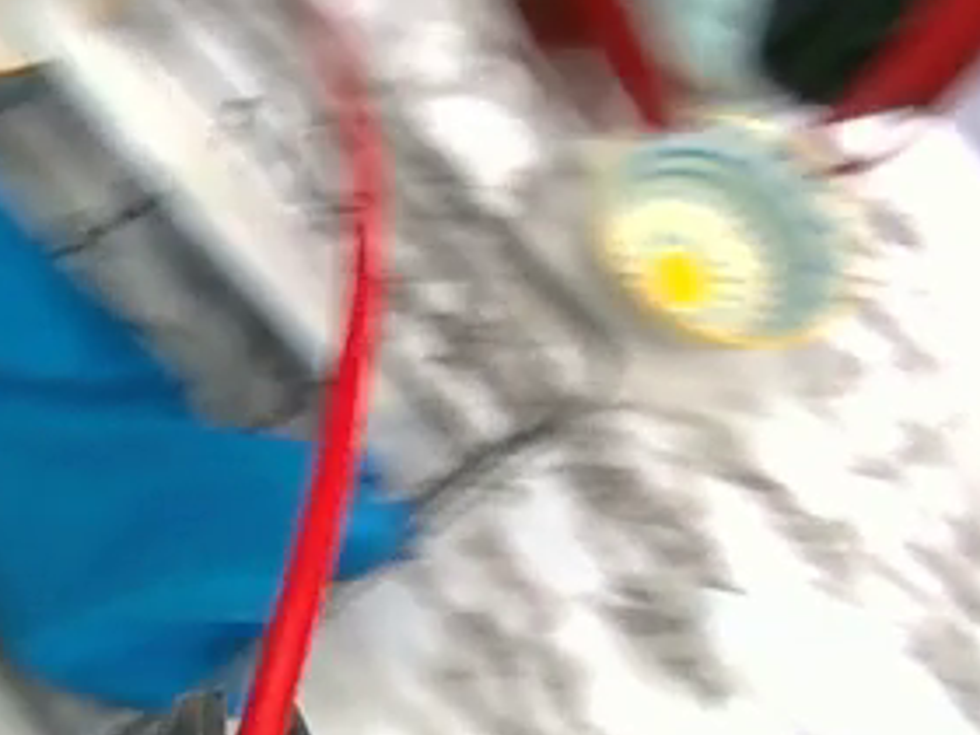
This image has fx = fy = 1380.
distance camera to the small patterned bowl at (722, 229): 65.0 centimeters
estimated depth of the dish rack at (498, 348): 62.2 centimeters
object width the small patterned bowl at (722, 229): 10.9 centimeters
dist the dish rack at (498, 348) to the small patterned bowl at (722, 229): 12.9 centimeters
